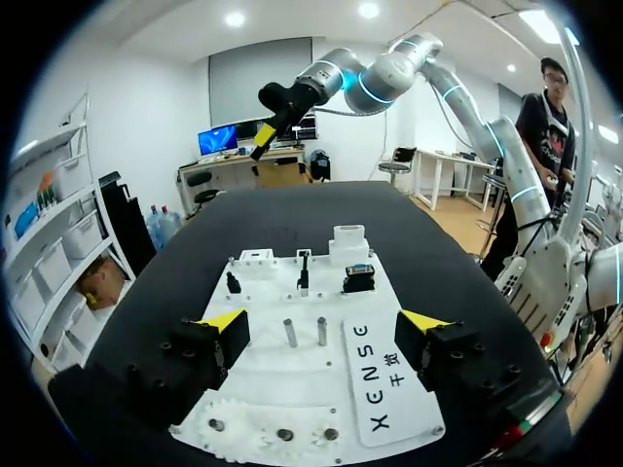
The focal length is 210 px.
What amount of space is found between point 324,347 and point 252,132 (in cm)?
310.9

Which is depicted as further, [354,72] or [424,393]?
[354,72]

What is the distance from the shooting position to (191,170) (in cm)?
212.7

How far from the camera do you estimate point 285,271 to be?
0.31m

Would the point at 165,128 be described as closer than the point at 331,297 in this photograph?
No

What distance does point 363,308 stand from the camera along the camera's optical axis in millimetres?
236

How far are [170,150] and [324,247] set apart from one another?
2.61m

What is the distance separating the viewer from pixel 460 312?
0.692ft

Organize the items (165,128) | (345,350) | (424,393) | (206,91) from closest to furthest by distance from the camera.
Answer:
(424,393) → (345,350) → (165,128) → (206,91)

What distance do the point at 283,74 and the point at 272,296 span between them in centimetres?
325.8

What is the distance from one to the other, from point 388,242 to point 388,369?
25.4 cm

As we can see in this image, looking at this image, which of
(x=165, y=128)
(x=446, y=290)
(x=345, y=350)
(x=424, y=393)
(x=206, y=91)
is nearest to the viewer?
(x=424, y=393)

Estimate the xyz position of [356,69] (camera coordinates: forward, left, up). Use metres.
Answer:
(0.353, -0.083, 0.392)

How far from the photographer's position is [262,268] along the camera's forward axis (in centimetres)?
30.8

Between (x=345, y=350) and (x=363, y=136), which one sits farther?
(x=363, y=136)

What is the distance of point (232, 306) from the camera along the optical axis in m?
0.24

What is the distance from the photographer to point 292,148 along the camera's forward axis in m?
2.39

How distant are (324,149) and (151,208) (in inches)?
94.25

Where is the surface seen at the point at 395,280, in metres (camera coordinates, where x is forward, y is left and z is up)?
(0.280, -0.108, -0.062)

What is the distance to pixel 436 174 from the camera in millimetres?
2272

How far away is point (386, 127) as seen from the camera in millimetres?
2603

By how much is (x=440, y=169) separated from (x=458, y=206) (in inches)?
32.70

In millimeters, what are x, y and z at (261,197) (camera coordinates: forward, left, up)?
(668, 203, 139)
